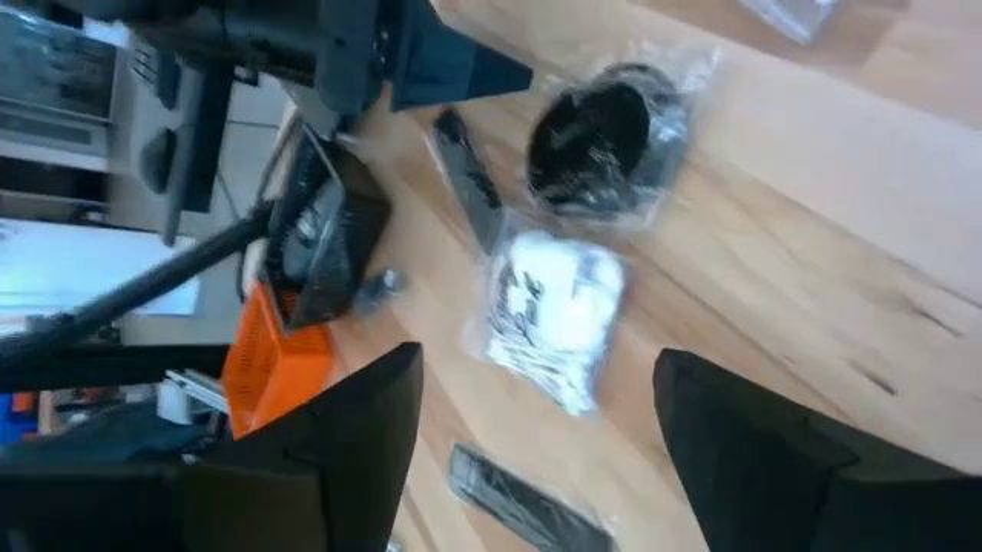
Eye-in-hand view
Determine whether the gripper, moving straight ahead, would come within 50 mm of the slim black stick at pixel (x=468, y=169). Is it so?
a. No
b. Yes
b

Are the fingertips left or right of the dark packet at pixel (x=606, y=132) from this viewpoint?
a. left
b. right
a

The gripper should steer clear of the dark packet at pixel (x=606, y=132). Does that mean moving down or up in the image?
a. down
b. up
a

